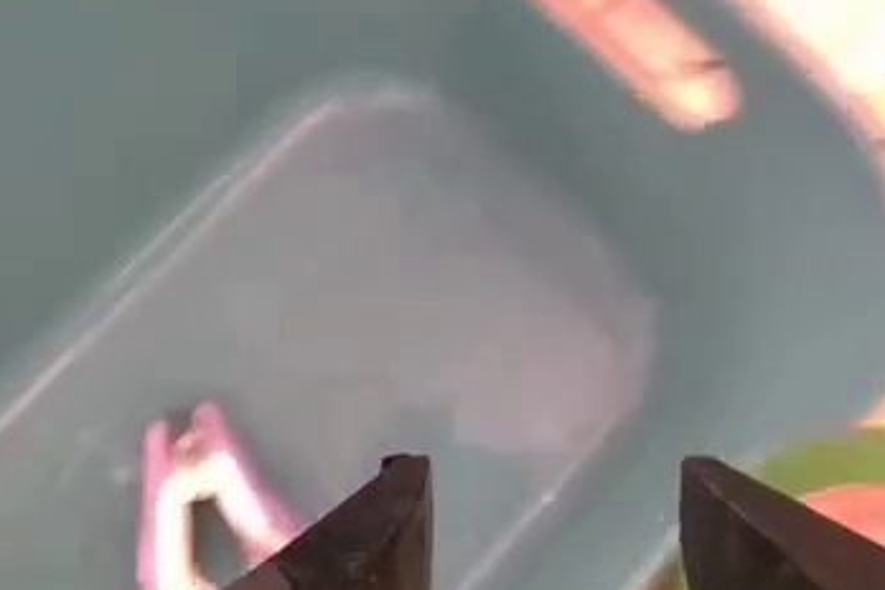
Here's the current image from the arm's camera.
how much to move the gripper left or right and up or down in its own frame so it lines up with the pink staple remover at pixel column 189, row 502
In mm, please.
97 mm left, 66 mm down.

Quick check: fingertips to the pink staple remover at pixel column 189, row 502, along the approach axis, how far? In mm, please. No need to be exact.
113 mm.

